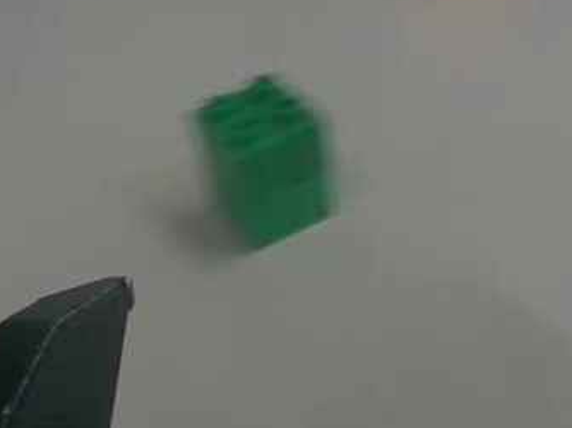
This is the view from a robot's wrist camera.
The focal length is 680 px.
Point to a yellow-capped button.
I can't see the yellow-capped button here.
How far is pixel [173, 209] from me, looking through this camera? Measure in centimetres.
Depth: 22.2 cm.
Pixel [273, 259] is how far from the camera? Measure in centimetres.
I'd estimate 20.1 cm.
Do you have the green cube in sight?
Yes
